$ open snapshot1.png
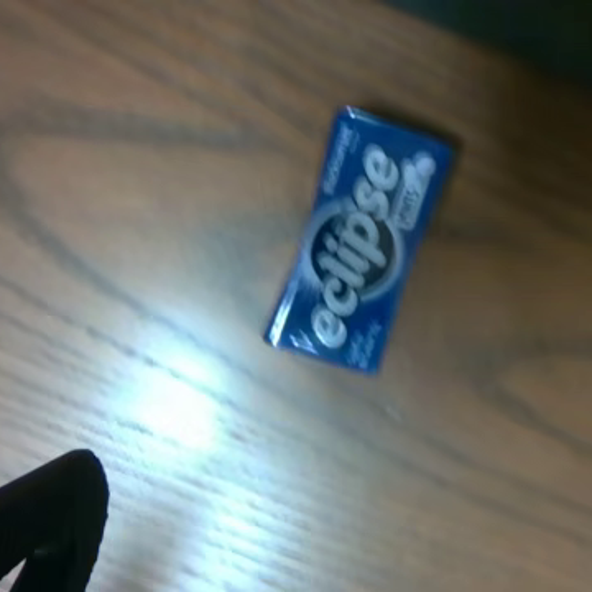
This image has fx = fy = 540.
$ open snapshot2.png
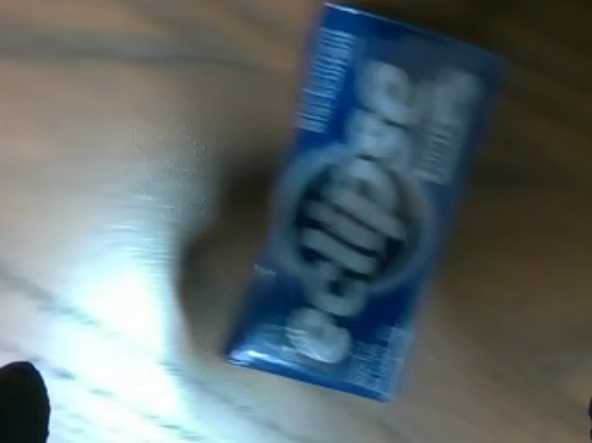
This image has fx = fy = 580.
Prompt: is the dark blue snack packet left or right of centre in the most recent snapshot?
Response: right

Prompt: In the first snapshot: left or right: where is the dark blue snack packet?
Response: right

